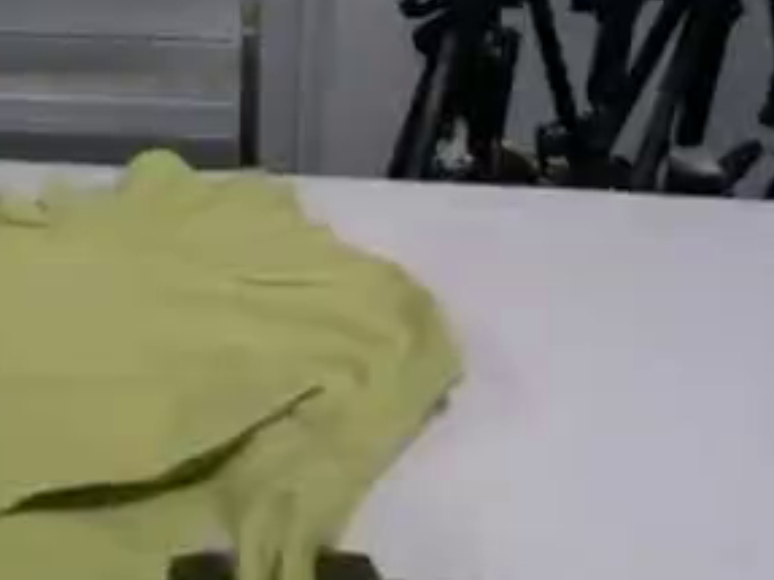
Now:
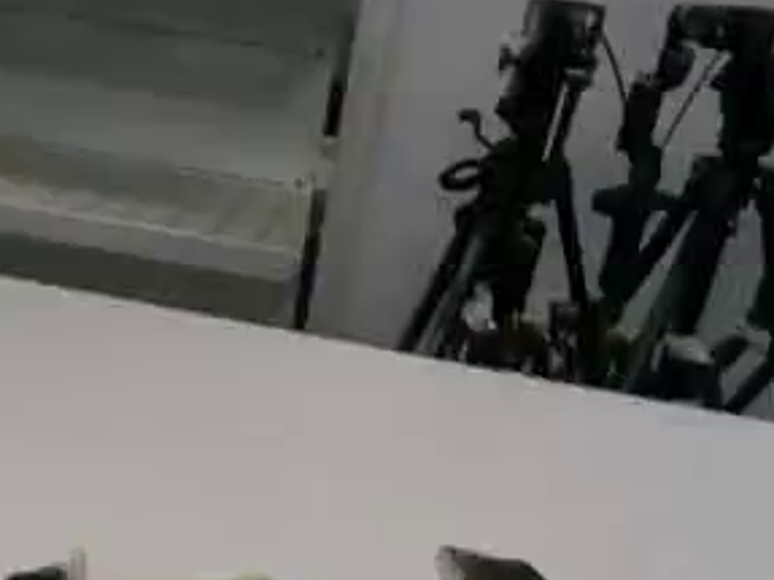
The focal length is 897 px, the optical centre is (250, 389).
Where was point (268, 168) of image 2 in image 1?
[199, 24]
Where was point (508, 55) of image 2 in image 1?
out of view
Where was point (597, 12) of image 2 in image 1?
out of view
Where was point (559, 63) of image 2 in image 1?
out of view
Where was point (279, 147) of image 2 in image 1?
out of view
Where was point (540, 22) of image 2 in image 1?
out of view
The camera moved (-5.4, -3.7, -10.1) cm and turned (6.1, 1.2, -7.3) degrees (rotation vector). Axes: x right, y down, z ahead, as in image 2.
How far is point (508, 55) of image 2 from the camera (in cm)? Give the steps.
Same point in image 1: out of view, so can't triangulate
Estimated depth ≈ 110.9 cm
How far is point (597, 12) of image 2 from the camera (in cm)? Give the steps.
Same point in image 1: out of view, so can't triangulate
Estimated depth ≈ 96.3 cm
